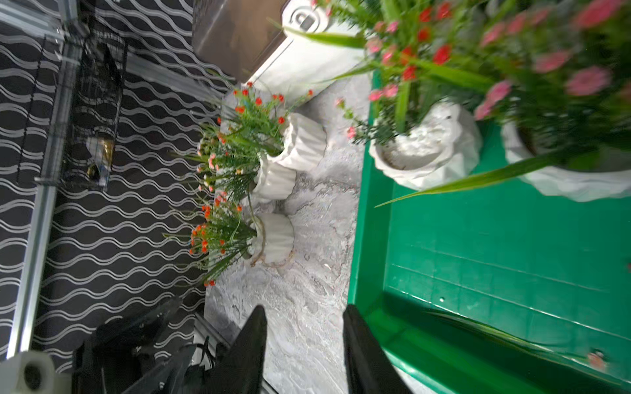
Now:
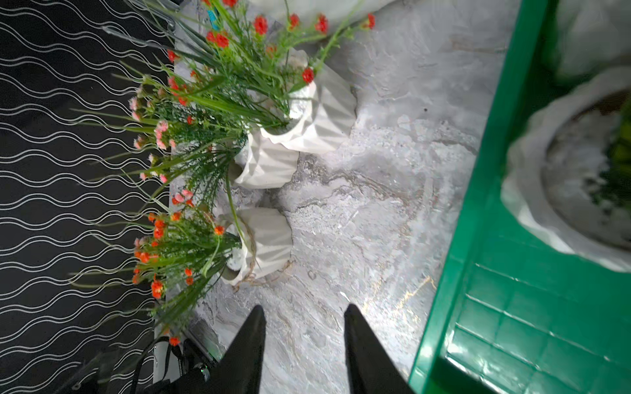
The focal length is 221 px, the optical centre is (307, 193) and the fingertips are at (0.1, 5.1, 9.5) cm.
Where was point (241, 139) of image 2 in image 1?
[256, 164]
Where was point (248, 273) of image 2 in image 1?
[260, 252]
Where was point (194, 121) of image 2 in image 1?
[229, 153]
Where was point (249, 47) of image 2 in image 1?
[255, 112]
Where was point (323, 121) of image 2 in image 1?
[301, 145]
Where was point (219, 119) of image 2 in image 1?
[243, 151]
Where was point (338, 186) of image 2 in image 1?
[319, 190]
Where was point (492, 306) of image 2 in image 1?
[409, 244]
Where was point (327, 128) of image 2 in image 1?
[304, 150]
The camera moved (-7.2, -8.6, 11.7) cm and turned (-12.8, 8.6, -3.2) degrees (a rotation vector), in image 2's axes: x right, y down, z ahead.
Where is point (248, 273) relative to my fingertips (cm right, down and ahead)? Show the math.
Match in image 1: (260, 252)
Lens distortion: small
Corrected for the turn = (260, 252) rotated by (12.8, -8.6, 3.2) degrees = (224, 199)
Parallax in y = 199 - 273 = -74 px
Pixels from centre = 199 - 193 = 6 px
Depth = (focal length · move down - pixels from centre · move ahead) / parallax = (221 · (-8.6) - 6 · 11.7) / (-74) = (-1900.6 - 70.2) / (-74) = -1970.8 / (-74) = 26.6 cm
Right of the camera ≈ -7.1 cm
Down from the camera ≈ 9.0 cm
From the fingertips = (right, down, depth) - fingertips = (-7.1, 9.0, 26.6) - (0.1, 5.1, 9.5) = (-7.2, 3.9, 17.1) cm
If I closed now, would that point be between the fingertips? no
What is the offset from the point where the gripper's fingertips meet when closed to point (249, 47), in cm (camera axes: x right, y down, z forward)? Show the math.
Match in image 1: (255, 112)
Lens distortion: small
Corrected for the turn = (255, 112) rotated by (12.8, -8.6, 3.2) degrees = (216, 39)
Parallax in x = 216 - 249 = -33 px
Pixels from centre = 216 - 307 = -91 px
Depth = (focal length · move right - pixels from centre · move ahead) / parallax = (221 · (-7.2) - (-91) · 11.7) / (-33) = (-1591.2 - (-1064.7)) / (-33) = -526.5 / (-33) = 16.0 cm
Right of the camera ≈ -4.2 cm
Down from the camera ≈ -9.8 cm
From the fingertips = (right, down, depth) - fingertips = (-4.2, -9.8, 16.0) - (0.1, 5.1, 9.5) = (-4.3, -14.9, 6.5) cm
If I closed now, would that point be between the fingertips? no
